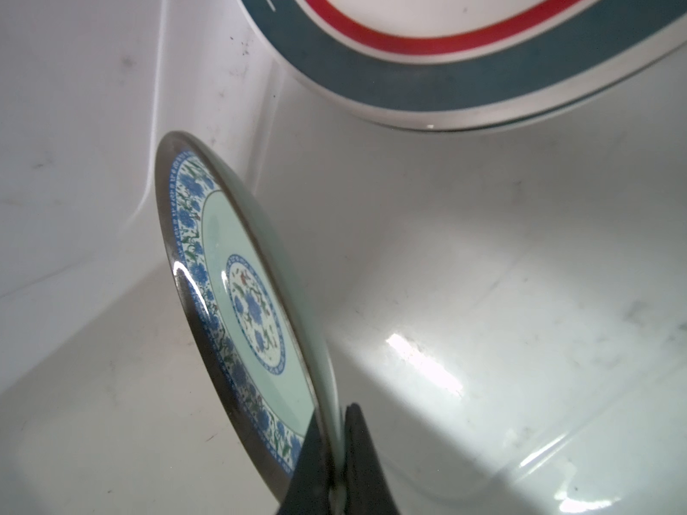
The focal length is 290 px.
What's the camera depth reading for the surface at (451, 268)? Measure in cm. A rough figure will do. 13 cm
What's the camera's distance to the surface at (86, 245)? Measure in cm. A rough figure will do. 15 cm
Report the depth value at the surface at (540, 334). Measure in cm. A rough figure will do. 13 cm
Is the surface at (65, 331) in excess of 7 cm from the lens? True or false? true
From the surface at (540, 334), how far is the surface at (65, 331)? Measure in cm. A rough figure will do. 24 cm
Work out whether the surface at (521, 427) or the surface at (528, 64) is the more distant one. the surface at (521, 427)
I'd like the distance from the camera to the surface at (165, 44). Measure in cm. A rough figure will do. 13 cm
